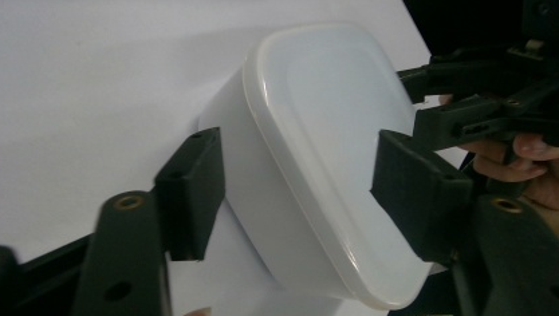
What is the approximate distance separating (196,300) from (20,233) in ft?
0.229

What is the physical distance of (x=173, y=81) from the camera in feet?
0.504

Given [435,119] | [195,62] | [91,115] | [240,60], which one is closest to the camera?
[91,115]

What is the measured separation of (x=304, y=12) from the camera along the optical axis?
0.838 feet

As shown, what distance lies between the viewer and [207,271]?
0.134 meters

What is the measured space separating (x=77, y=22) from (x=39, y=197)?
8.0 cm

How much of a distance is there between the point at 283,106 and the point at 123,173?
7.4 cm

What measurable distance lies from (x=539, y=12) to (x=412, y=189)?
195 mm

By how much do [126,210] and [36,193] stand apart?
2.38 inches

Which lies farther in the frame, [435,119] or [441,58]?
[441,58]

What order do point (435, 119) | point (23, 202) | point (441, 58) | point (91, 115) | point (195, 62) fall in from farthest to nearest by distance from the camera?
1. point (441, 58)
2. point (195, 62)
3. point (435, 119)
4. point (91, 115)
5. point (23, 202)

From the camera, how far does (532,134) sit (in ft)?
0.492

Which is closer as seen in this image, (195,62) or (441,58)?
(195,62)

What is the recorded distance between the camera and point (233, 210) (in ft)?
0.493

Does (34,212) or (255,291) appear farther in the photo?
(255,291)

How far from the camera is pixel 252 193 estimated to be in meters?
0.131

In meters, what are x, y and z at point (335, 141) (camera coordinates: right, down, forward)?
(0.024, -0.007, 0.123)

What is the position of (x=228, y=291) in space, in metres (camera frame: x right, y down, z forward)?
(-0.024, 0.063, 0.138)

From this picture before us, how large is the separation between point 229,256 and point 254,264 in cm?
1.5

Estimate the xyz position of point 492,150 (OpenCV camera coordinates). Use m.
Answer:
(0.131, -0.005, 0.177)

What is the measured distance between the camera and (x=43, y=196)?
105 mm

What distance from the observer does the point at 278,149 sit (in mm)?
109

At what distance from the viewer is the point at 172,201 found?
7.5cm
